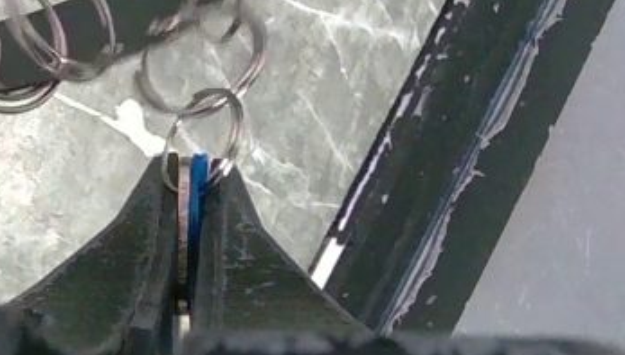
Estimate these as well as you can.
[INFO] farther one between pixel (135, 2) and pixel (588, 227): pixel (588, 227)
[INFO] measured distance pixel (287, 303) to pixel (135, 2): 24.1 centimeters
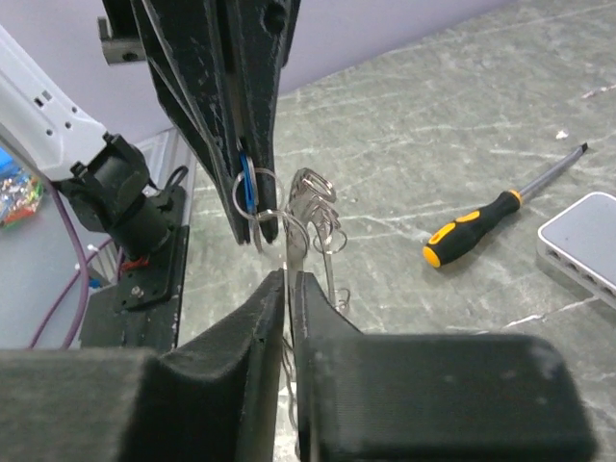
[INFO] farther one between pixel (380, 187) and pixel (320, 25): pixel (320, 25)
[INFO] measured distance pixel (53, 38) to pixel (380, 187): 53.9 centimeters
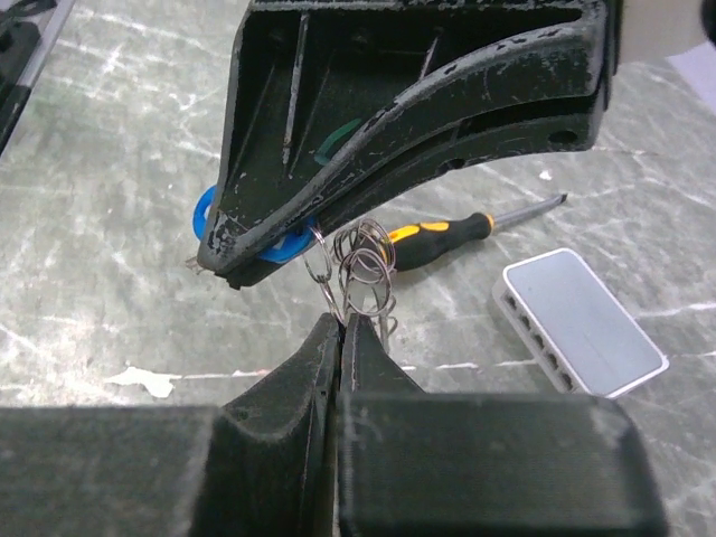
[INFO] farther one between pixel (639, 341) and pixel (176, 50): pixel (176, 50)
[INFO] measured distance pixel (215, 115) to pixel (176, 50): 10.4 centimeters
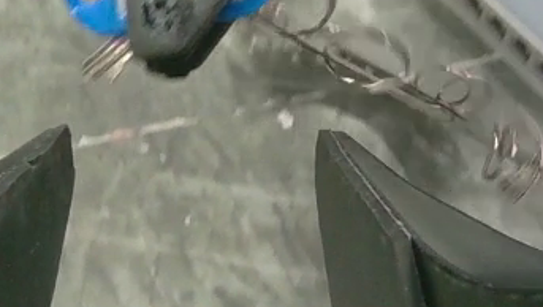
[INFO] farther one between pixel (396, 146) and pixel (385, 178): pixel (396, 146)
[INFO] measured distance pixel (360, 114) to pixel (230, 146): 5.8 centimeters
